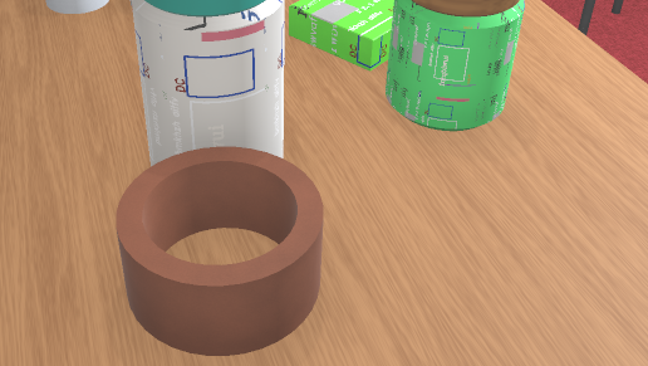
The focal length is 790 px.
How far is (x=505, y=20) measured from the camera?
48.0 cm

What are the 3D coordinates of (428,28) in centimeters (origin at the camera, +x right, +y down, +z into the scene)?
(6.3, -9.4, 48.0)

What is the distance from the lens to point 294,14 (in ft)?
1.981

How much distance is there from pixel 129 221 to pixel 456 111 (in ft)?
0.757

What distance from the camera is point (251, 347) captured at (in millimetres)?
382

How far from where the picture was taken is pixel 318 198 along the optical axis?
0.398 metres

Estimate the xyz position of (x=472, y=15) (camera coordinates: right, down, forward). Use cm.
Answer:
(8.8, -9.9, 47.1)

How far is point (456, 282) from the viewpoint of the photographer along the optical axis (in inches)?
16.71

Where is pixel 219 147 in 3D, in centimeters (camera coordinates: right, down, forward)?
(-5.7, -1.9, 42.7)

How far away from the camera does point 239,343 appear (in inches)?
14.86

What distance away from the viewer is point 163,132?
1.430ft

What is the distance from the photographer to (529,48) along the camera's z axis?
0.617m

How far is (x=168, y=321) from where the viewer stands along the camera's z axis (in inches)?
14.63
